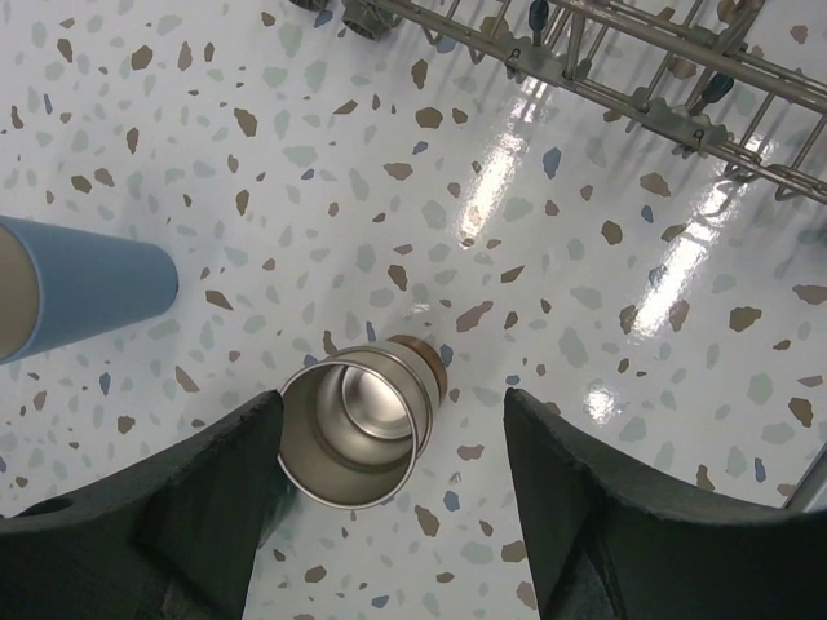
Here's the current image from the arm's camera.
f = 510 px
**From the camera's view, would pushing the light blue tumbler located at (78,288) on its right side make it slide toward the short beige-and-brown cup located at (352,430)?**
no

**Starting at the light blue tumbler located at (78,288) and applying the offset to the short beige-and-brown cup located at (352,430) twice, on which side of the short beige-and-brown cup located at (352,430) do you land, right or left?**
right

